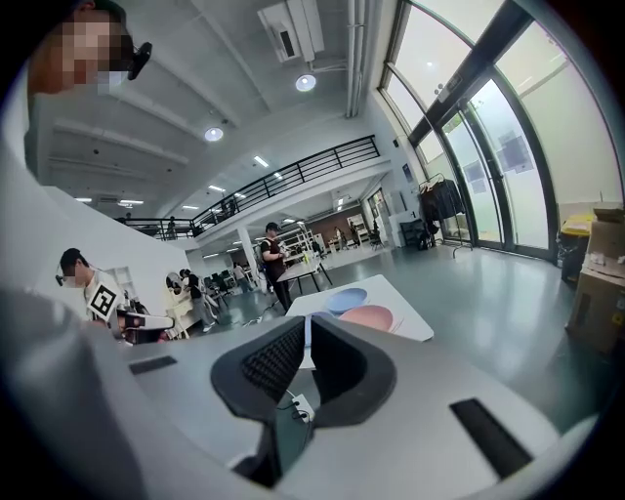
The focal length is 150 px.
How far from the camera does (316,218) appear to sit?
21.270ft

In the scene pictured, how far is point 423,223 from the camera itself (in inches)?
120.93

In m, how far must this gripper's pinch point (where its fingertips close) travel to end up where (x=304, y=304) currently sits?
0.98

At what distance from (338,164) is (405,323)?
4.84m

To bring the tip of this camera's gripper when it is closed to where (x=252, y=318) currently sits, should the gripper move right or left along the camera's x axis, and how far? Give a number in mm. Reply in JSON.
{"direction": "left", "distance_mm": 1209}

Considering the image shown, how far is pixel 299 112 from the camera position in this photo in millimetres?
3937

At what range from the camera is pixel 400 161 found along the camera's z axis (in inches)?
127.26

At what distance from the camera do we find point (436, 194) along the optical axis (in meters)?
2.15

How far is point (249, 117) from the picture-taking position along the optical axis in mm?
3798

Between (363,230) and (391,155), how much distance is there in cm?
331.8

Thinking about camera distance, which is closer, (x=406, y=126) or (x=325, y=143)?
(x=406, y=126)

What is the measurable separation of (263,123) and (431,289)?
6.22 metres

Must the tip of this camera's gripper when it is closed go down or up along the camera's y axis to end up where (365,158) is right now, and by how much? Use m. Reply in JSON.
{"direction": "up", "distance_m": 2.859}

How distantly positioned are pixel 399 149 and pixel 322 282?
155.61 inches

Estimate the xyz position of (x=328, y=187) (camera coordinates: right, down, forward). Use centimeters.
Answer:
(53.6, -175.6, 422.3)

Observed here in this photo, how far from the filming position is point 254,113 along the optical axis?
374.4cm

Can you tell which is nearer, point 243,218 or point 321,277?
point 321,277

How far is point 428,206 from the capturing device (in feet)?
8.33

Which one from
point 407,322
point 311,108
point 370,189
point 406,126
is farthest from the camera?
point 370,189

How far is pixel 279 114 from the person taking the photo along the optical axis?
3.94 metres

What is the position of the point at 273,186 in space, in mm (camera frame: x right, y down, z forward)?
(-1260, -2049, 4790)

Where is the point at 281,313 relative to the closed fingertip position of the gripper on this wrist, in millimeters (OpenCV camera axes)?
(-542, 1246, 2524)

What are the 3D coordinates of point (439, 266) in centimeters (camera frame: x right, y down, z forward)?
(226.7, 35.9, 209.2)

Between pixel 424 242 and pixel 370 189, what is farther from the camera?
pixel 370 189

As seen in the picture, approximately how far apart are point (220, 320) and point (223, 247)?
367.9 centimetres

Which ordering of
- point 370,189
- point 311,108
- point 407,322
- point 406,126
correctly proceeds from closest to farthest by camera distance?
point 407,322, point 406,126, point 311,108, point 370,189

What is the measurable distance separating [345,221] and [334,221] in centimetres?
47.4
